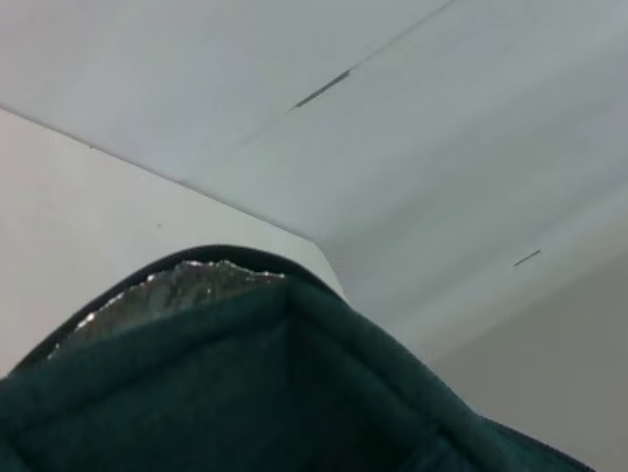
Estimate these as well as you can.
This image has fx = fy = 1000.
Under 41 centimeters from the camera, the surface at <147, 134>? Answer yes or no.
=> No
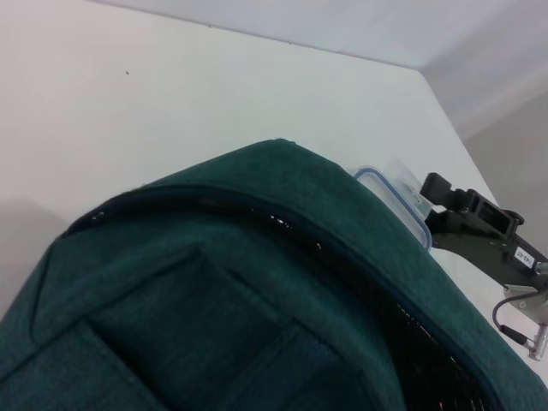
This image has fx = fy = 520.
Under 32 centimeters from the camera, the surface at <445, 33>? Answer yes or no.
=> No
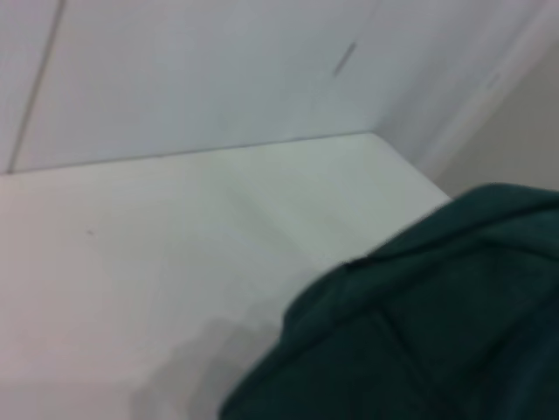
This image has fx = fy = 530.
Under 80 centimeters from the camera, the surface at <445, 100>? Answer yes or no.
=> No
